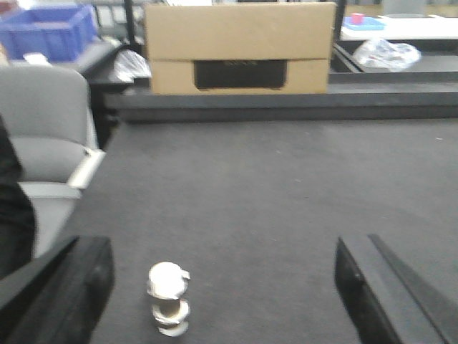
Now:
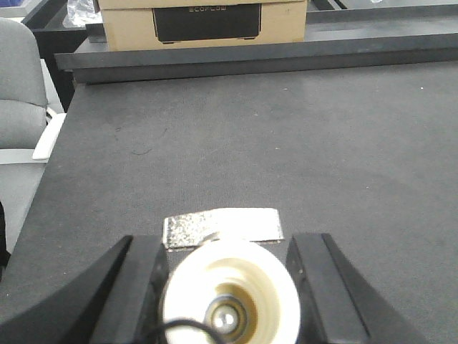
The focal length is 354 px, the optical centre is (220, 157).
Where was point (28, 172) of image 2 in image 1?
[63, 206]
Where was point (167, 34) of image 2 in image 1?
[204, 82]
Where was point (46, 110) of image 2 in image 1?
[86, 149]
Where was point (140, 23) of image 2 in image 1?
[181, 72]
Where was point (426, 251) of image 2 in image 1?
[442, 275]
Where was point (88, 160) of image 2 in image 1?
[124, 181]
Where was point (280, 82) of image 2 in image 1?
[302, 128]
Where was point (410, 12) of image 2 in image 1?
[428, 77]
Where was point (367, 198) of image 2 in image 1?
[384, 227]
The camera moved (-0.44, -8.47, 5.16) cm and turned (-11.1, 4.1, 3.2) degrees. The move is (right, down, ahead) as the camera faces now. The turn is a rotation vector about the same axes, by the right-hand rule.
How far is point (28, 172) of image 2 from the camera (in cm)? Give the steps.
Same point in image 1: (63, 206)
Lens distortion: small
With the camera's turn undone = (63, 206) rotated by (11.1, -4.1, -3.2) degrees = (35, 147)
Disparity in y = 147 − 172 = -25 px
Pixels from centre = 147 − 157 = -10 px
Depth = (focal length × move down − pixels from centre × move ahead) / disparity = (354 × (-8.47) − (-10) × 5.16) / (-25) = (-2998.38 − (-51.6)) / (-25) = -2946.78 / (-25) = 117.9 cm
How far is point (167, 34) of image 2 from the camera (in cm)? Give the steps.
Same point in image 1: (204, 82)
Lens distortion: small
With the camera's turn undone = (204, 82) rotated by (11.1, -4.1, -3.2) degrees = (170, 7)
Disparity in y = 7 − 34 = -27 px
Pixels from centre = 7 − 157 = -150 px
Depth = (focal length × move down − pixels from centre × move ahead) / disparity = (354 × (-8.47) − (-150) × 5.16) / (-27) = (-2998.38 − (-774)) / (-27) = -2224.38 / (-27) = 82.4 cm
